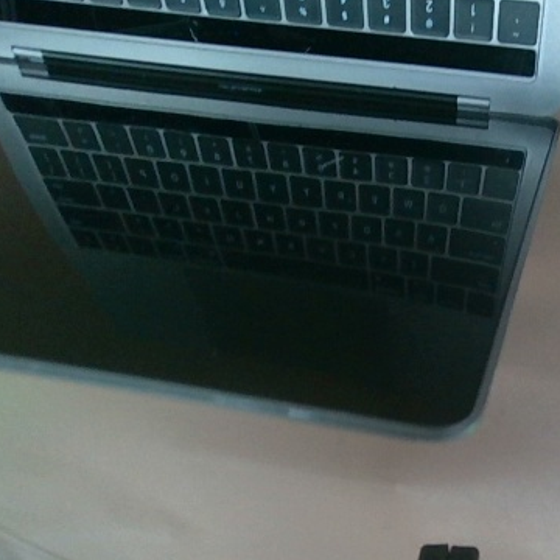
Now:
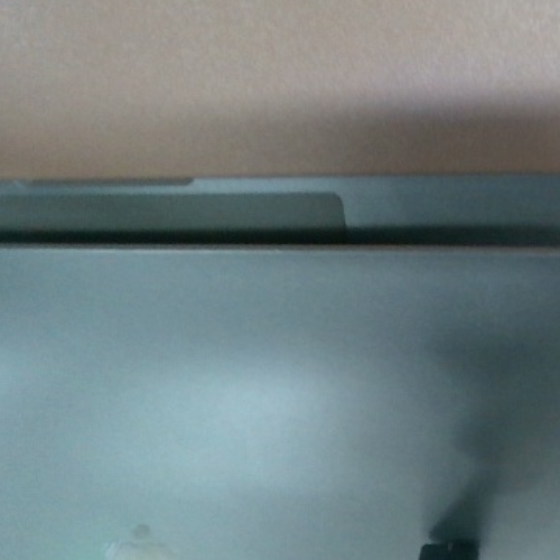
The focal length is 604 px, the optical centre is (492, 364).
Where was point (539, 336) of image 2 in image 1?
out of view
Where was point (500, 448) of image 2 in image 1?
out of view
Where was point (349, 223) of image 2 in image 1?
out of view
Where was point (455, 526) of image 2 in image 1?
out of view
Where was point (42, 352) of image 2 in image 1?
out of view
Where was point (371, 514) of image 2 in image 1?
out of view
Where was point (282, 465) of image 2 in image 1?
out of view
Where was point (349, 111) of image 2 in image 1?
out of view
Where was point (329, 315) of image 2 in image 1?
out of view
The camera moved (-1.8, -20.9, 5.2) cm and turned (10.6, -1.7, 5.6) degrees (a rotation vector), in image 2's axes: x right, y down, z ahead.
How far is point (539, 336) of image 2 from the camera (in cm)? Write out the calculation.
Match in image 1: out of view, so can't triangulate
Depth by eye ≈ 13.6 cm
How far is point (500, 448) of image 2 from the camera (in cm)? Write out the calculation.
Match in image 1: out of view, so can't triangulate
Depth by eye ≈ 15.0 cm
